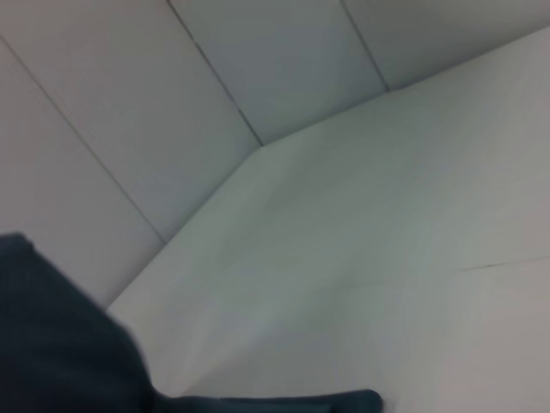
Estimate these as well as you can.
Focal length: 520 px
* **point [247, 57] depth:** 117.0 centimetres
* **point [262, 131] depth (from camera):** 129.1 centimetres
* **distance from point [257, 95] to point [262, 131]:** 9.7 centimetres
